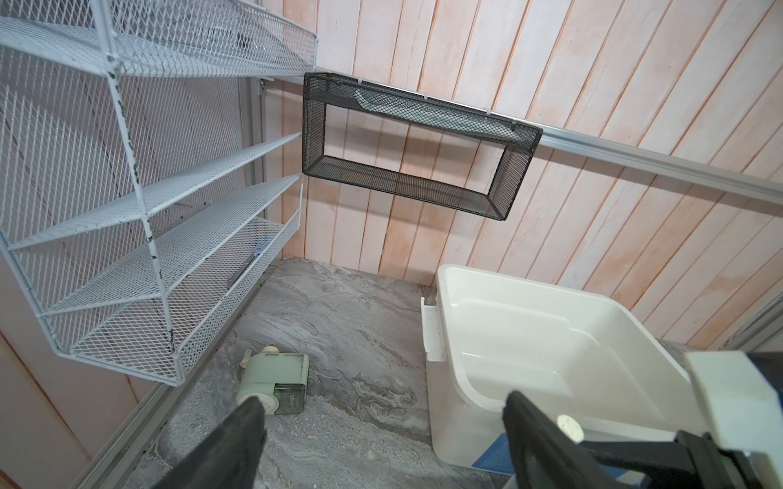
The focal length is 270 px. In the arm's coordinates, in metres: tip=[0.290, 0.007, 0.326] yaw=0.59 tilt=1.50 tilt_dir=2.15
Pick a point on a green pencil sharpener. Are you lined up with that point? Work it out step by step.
Green pencil sharpener: at (276, 384)
Spot straight below the gripper: below the picture
Error right in the picture ≈ -0.095 m
Error up in the picture ≈ 0.176 m
Picture right, in the arm's axes = (cos(yaw), sin(yaw)) = (cos(0.59), sin(0.59)) = (0.831, 0.556)
Picture up, in the arm's axes = (-sin(yaw), cos(yaw)) = (-0.556, 0.831)
Move = error right × picture right + error up × picture up = -0.095 × (0.831, 0.556) + 0.176 × (-0.556, 0.831) = (-0.177, 0.093) m
Goal = tip + move = (0.290, 0.007) + (-0.177, 0.093) = (0.113, 0.100) m
Length of the move = √((-0.177)² + 0.093²) = 0.200 m
Lined up (within 0.02 m)? 0.200 ≥ 0.02, so no
